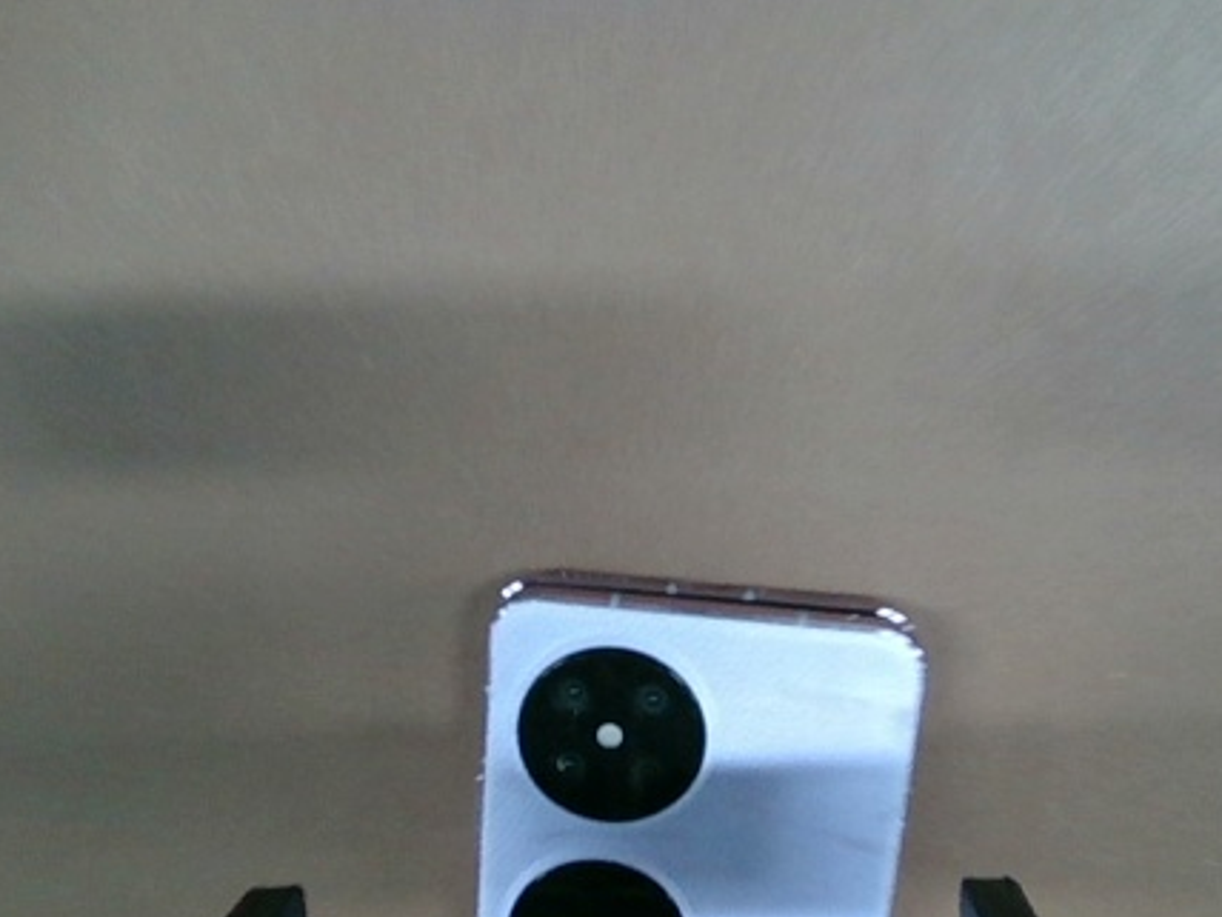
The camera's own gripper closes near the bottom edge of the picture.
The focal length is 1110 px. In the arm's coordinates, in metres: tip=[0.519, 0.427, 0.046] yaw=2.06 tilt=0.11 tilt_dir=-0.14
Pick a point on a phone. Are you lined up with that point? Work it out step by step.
Phone: pixel (698, 744)
Going straight down, the gripper lands at: (654, 820)
Gap right in the image ~ 0.007 m
Gap up in the image ~ 0.013 m
Image right, in the arm's axes = (cos(yaw), sin(yaw)) = (cos(2.06), sin(2.06)) = (-0.470, 0.883)
Image up, in the arm's axes = (-sin(yaw), cos(yaw)) = (-0.883, -0.470)
Move = gap right * image right + gap up * image up = 0.007 * (-0.470, 0.883) + 0.013 * (-0.883, -0.470) = (-0.015, 0.000) m
Target = tip + move = (0.519, 0.427) + (-0.015, 0.000) = (0.504, 0.427) m
Distance to move = sqrt((-0.015)**2 + 0.000**2) = 0.015 m
Lined up (within 0.02 m)? 0.015 < 0.02, so yes
